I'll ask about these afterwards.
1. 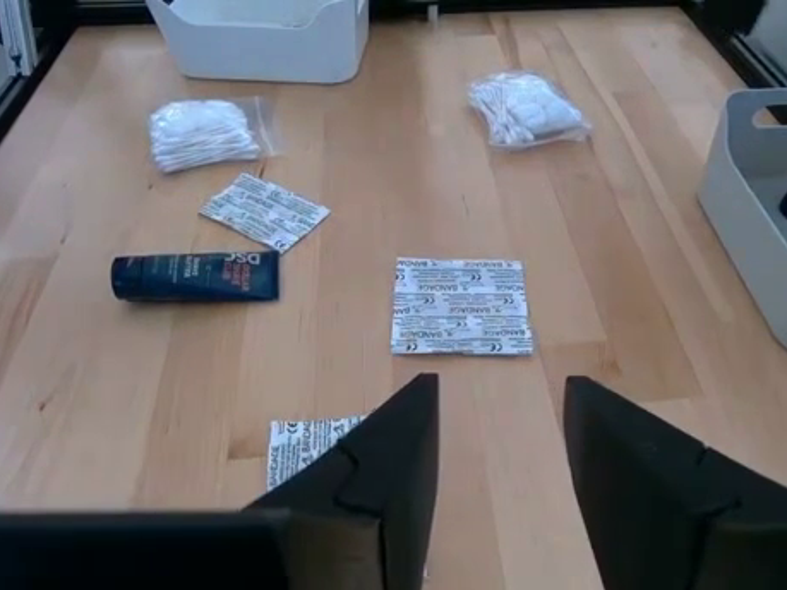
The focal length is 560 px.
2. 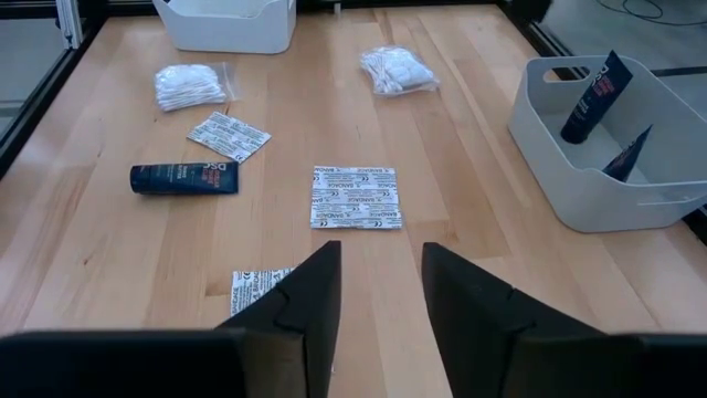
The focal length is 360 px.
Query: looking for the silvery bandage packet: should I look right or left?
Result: left
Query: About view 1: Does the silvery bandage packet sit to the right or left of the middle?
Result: left
